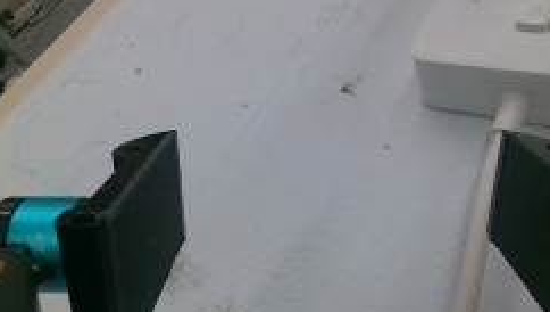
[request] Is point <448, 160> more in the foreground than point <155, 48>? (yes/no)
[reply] Yes.
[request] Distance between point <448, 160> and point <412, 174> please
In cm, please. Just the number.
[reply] 1.5
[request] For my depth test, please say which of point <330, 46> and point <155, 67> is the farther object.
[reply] point <155, 67>
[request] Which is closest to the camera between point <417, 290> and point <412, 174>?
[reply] point <417, 290>
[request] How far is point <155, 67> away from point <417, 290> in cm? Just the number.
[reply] 22.5
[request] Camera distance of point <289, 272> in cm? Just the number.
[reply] 19.6
